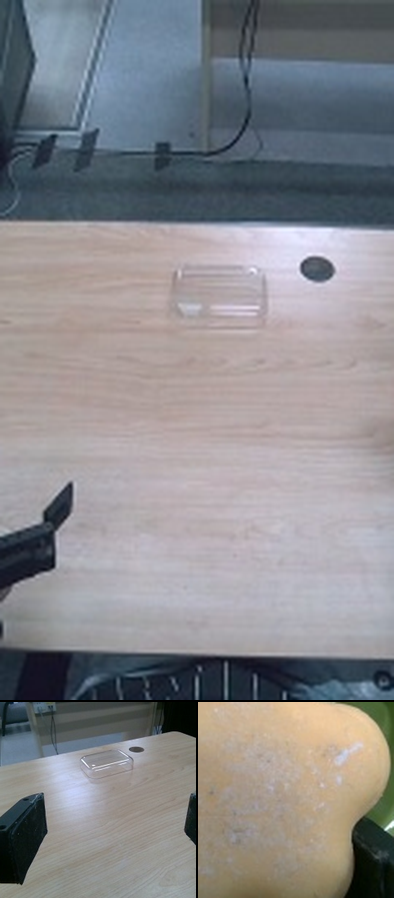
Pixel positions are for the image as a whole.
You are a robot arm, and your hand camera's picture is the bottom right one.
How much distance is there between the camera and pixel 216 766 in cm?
6.8

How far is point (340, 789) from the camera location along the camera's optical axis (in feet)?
0.249

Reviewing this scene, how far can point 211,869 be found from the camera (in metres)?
0.071

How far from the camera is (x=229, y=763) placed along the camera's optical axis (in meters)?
0.069

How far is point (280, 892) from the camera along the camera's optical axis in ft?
0.246

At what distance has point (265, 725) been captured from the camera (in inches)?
2.78

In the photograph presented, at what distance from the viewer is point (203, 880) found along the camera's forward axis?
0.231 feet

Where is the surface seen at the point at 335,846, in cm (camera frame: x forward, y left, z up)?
(7.8, -0.8, -1.0)

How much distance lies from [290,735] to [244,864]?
2.7 cm

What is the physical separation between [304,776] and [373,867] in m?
0.026

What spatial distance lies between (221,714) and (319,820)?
0.095 ft

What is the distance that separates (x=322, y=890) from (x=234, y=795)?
0.091ft

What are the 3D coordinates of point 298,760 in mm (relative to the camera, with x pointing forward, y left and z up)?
(73, 0, 8)

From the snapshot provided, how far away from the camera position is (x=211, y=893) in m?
0.071

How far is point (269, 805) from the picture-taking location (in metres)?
0.072

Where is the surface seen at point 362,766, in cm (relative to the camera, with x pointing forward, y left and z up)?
(7.7, -1.3, 0.7)
